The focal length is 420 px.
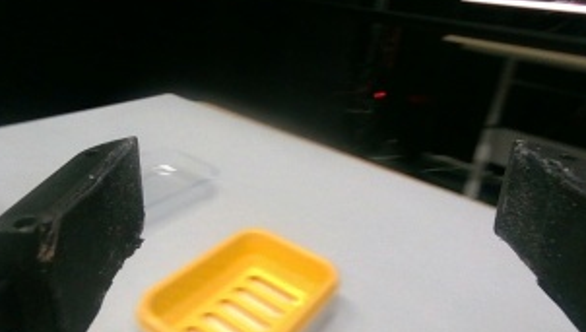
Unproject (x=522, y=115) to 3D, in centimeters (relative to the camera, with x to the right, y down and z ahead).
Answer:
(98.6, -21.9, 183.3)

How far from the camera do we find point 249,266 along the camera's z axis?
0.345 metres

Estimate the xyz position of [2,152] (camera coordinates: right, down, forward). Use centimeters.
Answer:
(-35.3, -1.6, 49.7)

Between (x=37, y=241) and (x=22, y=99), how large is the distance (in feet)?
3.195

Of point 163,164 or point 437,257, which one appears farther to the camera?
point 163,164

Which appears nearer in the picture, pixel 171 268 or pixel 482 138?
pixel 171 268

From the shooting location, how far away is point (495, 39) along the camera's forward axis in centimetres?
115.7

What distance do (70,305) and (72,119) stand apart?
25.05 inches

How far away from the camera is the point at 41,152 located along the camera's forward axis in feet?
1.676

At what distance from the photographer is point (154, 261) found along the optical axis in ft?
1.176

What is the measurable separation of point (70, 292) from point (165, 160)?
1.583 feet

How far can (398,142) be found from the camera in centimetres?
216.2

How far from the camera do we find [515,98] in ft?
6.014

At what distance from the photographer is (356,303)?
345 millimetres

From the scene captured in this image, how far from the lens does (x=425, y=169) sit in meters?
2.066

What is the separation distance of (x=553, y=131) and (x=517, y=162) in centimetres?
197.7

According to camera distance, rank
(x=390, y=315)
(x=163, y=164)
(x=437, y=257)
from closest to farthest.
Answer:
1. (x=390, y=315)
2. (x=437, y=257)
3. (x=163, y=164)
